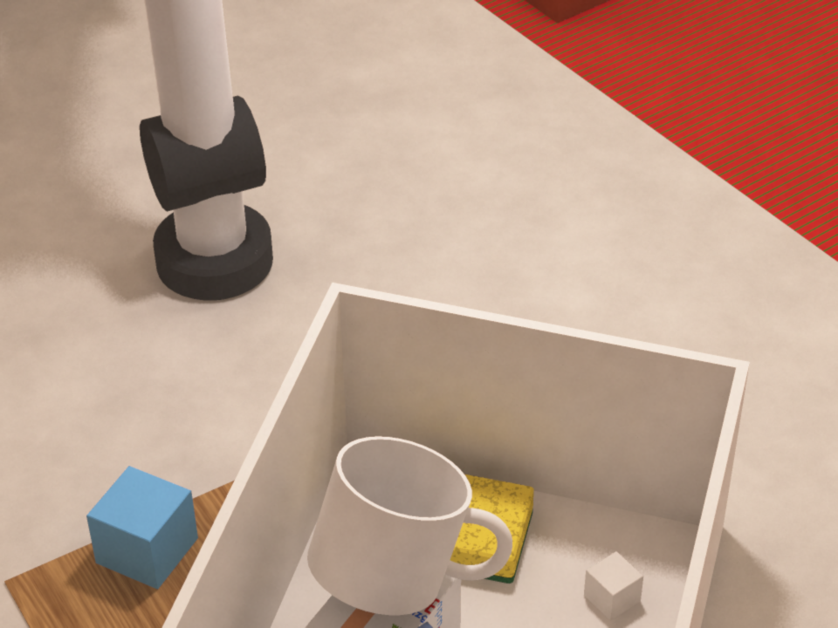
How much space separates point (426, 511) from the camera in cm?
121.6

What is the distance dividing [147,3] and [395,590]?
0.51m

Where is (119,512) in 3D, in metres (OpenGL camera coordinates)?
(-0.214, -0.142, -1.290)

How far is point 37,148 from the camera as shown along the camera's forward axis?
1697 millimetres

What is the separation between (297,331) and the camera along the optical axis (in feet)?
4.95

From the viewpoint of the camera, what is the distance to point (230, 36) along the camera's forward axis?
72.11 inches

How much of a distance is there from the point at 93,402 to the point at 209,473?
4.97 inches

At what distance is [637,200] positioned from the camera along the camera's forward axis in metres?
1.63

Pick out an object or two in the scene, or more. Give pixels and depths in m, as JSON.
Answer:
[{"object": "block", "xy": [142, 527], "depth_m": 1.279}]

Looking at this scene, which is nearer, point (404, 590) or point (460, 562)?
point (404, 590)

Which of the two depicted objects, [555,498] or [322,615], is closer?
[322,615]

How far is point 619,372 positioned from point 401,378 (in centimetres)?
16.7

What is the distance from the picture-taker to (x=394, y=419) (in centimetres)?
136.1

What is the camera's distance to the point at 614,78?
116.85 inches

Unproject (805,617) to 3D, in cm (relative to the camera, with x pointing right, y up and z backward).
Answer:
(27.5, -21.7, -128.5)

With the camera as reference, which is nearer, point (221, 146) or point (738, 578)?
point (738, 578)

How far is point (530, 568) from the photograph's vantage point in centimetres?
131.4

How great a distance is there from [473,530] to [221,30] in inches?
17.13
